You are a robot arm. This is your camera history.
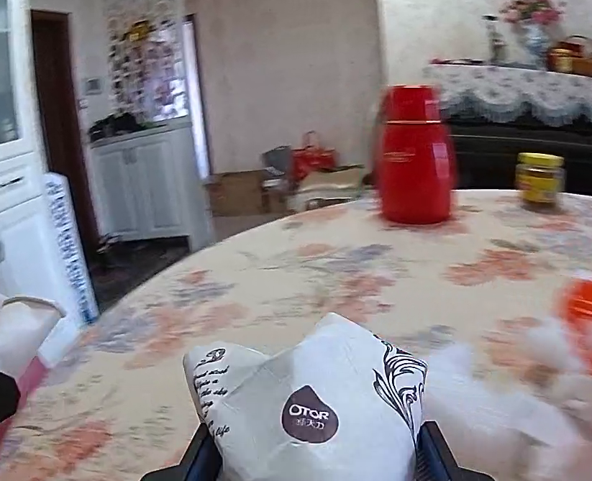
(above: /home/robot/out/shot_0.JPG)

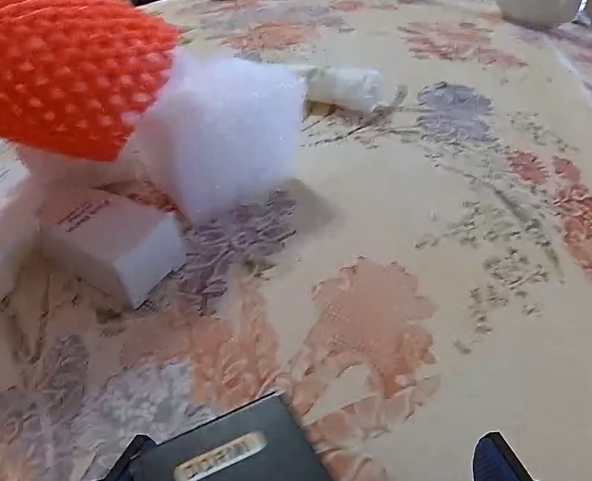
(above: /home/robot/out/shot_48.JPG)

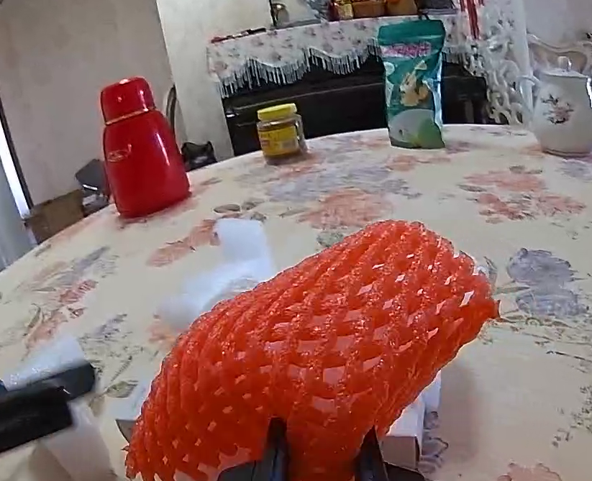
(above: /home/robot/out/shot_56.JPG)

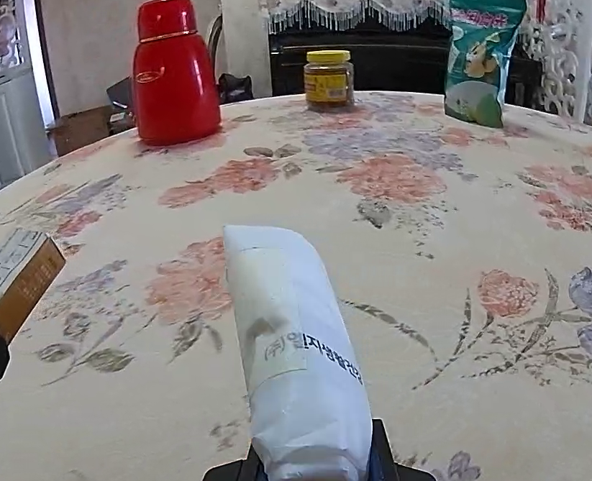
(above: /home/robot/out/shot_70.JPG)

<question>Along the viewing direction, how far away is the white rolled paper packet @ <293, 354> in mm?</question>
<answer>99</answer>
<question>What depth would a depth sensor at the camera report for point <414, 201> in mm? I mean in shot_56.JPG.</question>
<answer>518</answer>
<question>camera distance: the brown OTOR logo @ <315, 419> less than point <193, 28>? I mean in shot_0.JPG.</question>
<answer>yep</answer>
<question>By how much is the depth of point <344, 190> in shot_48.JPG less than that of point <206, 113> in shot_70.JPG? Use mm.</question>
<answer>438</answer>
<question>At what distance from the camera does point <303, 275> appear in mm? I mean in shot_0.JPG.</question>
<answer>540</answer>
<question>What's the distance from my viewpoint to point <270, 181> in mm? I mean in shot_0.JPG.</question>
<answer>4164</answer>
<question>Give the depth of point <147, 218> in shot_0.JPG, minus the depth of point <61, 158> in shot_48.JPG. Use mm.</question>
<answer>3168</answer>
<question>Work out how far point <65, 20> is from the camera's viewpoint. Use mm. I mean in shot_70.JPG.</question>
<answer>3412</answer>
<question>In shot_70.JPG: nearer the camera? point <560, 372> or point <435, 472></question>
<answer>point <435, 472></answer>
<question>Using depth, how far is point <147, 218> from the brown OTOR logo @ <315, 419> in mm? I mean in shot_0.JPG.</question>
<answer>3487</answer>
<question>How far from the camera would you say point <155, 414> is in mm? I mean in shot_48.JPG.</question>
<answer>134</answer>
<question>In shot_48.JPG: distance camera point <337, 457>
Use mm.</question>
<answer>119</answer>
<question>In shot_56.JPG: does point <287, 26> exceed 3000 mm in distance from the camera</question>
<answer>nope</answer>
